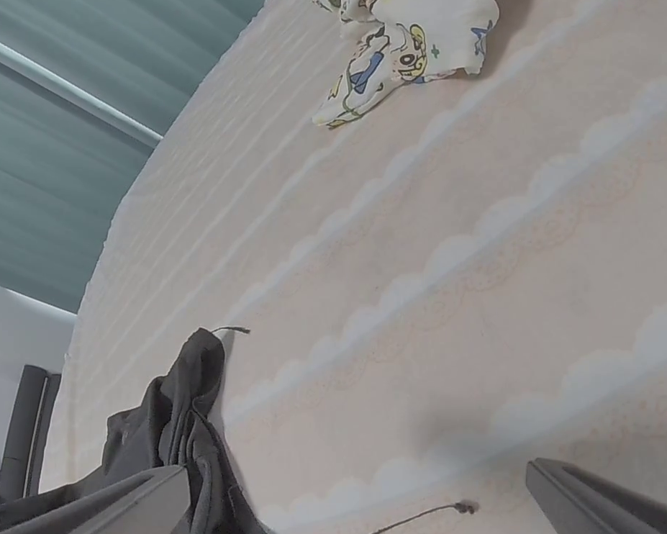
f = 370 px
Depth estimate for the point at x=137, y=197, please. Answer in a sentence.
The depth at the point at x=137, y=197 is 109.0 centimetres.
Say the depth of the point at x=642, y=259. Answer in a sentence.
Relative to the camera, the point at x=642, y=259 sits at a depth of 10.3 centimetres.
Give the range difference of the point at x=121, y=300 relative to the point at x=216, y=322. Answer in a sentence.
Relative to the point at x=216, y=322, the point at x=121, y=300 is further back by 33.7 centimetres.
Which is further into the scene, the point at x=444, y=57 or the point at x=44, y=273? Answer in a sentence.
Of the two, the point at x=444, y=57 and the point at x=44, y=273, the farther is the point at x=44, y=273.
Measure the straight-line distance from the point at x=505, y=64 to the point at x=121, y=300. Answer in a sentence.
Measured point to point, the point at x=505, y=64 and the point at x=121, y=300 are 69.9 centimetres apart.
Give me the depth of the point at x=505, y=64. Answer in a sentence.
Relative to the camera, the point at x=505, y=64 sits at a depth of 18.5 centimetres.
